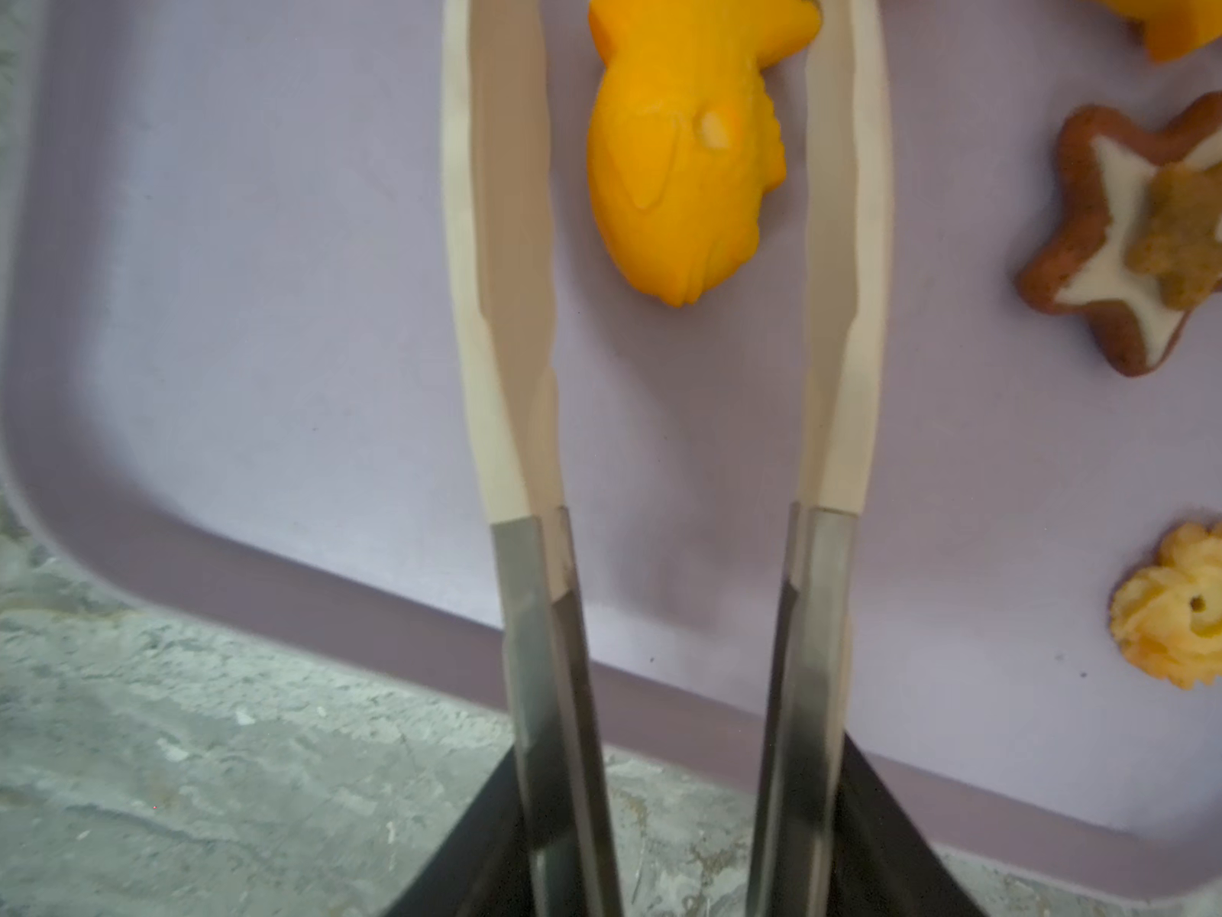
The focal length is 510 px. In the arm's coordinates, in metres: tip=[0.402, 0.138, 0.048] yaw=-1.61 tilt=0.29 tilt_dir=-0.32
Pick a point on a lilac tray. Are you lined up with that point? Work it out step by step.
Lilac tray: at (234, 450)
Going straight down, the gripper lands at: (697, 652)
Error right in the picture ≈ -0.098 m
Error up in the picture ≈ 0.047 m
Picture right, in the arm's axes = (cos(yaw), sin(yaw)) = (cos(-1.61), sin(-1.61)) = (-0.039, -0.999)
Picture up, in the arm's axes = (-sin(yaw), cos(yaw)) = (0.999, -0.039)
Move = error right × picture right + error up × picture up = -0.098 × (-0.039, -0.999) + 0.047 × (0.999, -0.039) = (0.051, 0.096) m
Target = tip + move = (0.402, 0.138) + (0.051, 0.096) = (0.453, 0.234) m
Distance to move = √(0.051² + 0.096²) = 0.109 m
Lined up (within 0.02 m)? 0.109 ≥ 0.02, so no
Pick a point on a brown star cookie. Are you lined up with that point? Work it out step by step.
Brown star cookie: at (1130, 173)
Going straight down, the gripper lands at: (697, 652)
Error right in the picture ≈ 0.080 m
Error up in the picture ≈ 0.098 m
Picture right, in the arm's axes = (cos(yaw), sin(yaw)) = (cos(-1.61), sin(-1.61)) = (-0.039, -0.999)
Picture up, in the arm's axes = (-sin(yaw), cos(yaw)) = (0.999, -0.039)
Move = error right × picture right + error up × picture up = 0.080 × (-0.039, -0.999) + 0.098 × (0.999, -0.039) = (0.095, -0.084) m
Target = tip + move = (0.402, 0.138) + (0.095, -0.084) = (0.497, 0.054) m
Distance to move = √(0.095² + (-0.084)²) = 0.127 m
Lined up (within 0.02 m)? 0.127 ≥ 0.02, so no
